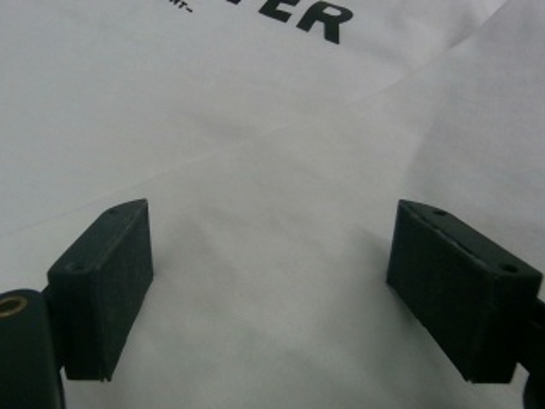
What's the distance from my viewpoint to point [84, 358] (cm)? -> 6.1 centimetres
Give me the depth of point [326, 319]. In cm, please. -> 9.9 centimetres
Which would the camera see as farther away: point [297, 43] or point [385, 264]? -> point [297, 43]
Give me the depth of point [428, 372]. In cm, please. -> 9.5 centimetres
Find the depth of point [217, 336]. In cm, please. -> 9.5 centimetres
